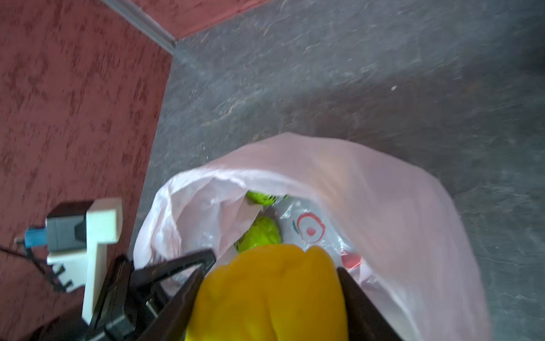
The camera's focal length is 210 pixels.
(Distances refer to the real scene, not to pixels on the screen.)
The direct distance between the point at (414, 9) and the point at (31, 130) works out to 829 millimeters.
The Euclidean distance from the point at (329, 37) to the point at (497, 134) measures 309 millimeters.
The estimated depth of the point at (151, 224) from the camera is 195 millimeters.
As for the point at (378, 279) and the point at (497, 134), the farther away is the point at (497, 134).
